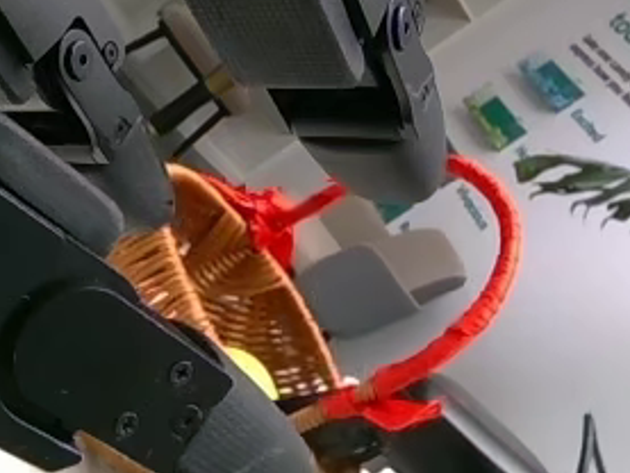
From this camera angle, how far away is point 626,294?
300.5cm

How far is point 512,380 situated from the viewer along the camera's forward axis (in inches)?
120.52

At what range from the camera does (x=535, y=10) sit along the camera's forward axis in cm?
392.3

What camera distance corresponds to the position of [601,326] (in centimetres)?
299.5

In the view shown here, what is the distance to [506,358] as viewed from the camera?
3116 millimetres

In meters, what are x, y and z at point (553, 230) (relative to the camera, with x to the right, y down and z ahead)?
(0.852, -0.025, 3.258)

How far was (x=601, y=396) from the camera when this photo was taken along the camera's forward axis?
2.89 metres

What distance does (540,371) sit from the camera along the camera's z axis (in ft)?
9.93

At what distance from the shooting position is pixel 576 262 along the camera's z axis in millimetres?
3155

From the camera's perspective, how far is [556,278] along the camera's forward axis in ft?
10.37
